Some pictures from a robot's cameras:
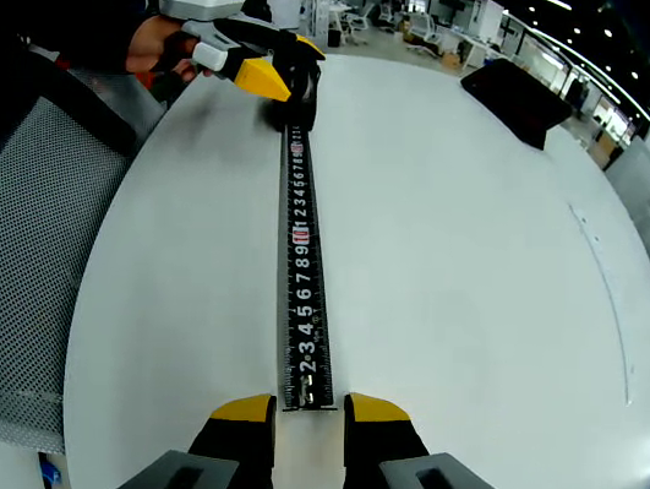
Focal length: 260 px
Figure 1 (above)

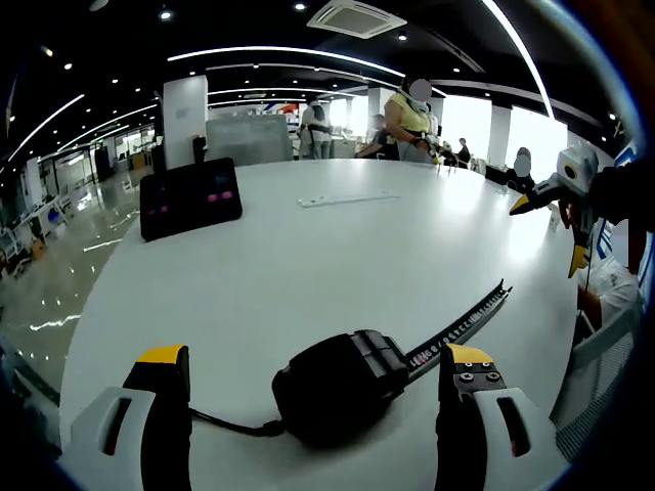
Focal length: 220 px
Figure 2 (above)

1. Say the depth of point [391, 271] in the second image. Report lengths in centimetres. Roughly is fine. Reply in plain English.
The photo places point [391, 271] in the second image at a depth of 31 centimeters.
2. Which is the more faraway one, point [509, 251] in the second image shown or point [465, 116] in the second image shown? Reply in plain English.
Comparing point [465, 116] in the second image shown and point [509, 251] in the second image shown, the more distant object is point [465, 116] in the second image shown.
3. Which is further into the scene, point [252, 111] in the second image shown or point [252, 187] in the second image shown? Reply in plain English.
Comparing point [252, 111] in the second image shown with point [252, 187] in the second image shown, the object at greater depth is point [252, 111] in the second image shown.
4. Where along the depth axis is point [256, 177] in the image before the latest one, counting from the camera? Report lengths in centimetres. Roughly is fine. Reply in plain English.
The distance from the camera to point [256, 177] in the image before the latest one comes out to 21 centimeters.
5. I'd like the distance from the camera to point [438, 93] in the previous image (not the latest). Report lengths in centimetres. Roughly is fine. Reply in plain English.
Judging by eye, point [438, 93] in the previous image (not the latest) is 36 centimeters from the camera.
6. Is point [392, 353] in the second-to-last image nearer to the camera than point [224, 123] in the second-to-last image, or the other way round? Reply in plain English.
Between point [224, 123] in the second-to-last image and point [392, 353] in the second-to-last image, the one more in the foreground is point [392, 353] in the second-to-last image.
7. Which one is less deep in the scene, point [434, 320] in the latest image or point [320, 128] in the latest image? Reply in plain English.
Comparing point [434, 320] in the latest image with point [320, 128] in the latest image, the nearer to the camera is point [434, 320] in the latest image.
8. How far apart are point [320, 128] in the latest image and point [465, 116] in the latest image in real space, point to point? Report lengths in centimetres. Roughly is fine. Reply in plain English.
The straight-line distance between point [320, 128] in the latest image and point [465, 116] in the latest image is 449 centimeters.
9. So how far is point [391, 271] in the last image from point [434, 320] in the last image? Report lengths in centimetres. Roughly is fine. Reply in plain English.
distance from point [391, 271] in the last image to point [434, 320] in the last image is roughly 10 centimeters
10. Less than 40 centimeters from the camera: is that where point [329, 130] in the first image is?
Yes
